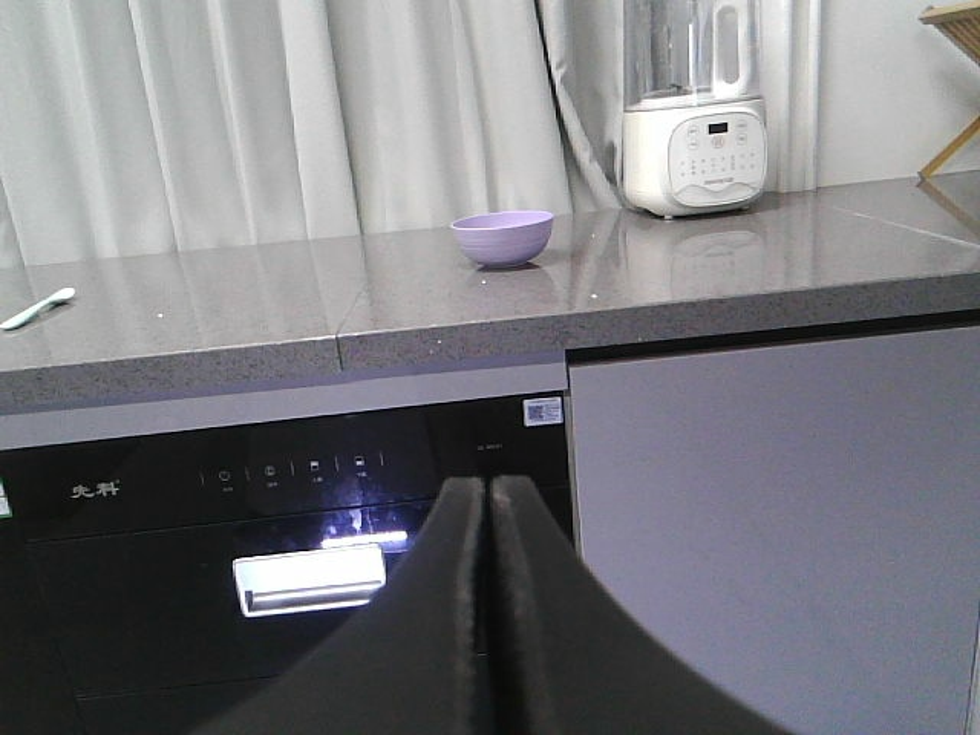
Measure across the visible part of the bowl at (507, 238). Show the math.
Real size ≈ 11.1 cm
Endpoints: (460, 244), (548, 234)
Size in the image = √((548 − 460)² + (244 − 234)²) = 89 px
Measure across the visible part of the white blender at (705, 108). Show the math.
Real size ≈ 20.9 cm
Endpoints: (625, 108), (763, 108)
Size in the image = 763 − 625 = 138 px
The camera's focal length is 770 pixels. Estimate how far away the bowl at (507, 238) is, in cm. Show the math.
Distance = focal length × real size ÷ size in the image = 770 × 11.1 ÷ 89 = 96.0 cm
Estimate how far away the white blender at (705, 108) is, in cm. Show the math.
Distance = focal length × real size ÷ size in the image = 770 × 20.9 ÷ 138 = 116.6 cm
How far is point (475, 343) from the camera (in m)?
0.769
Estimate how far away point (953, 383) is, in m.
0.807
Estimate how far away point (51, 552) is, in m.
0.840
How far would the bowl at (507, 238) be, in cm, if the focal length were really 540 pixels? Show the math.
Distance = focal length × real size ÷ size in the image = 540 × 11.1 ÷ 89 = 67.3 cm
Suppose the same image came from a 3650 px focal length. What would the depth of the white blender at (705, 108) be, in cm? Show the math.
Distance = focal length × real size ÷ size in the image = 3650 × 20.9 ÷ 138 = 552.8 cm
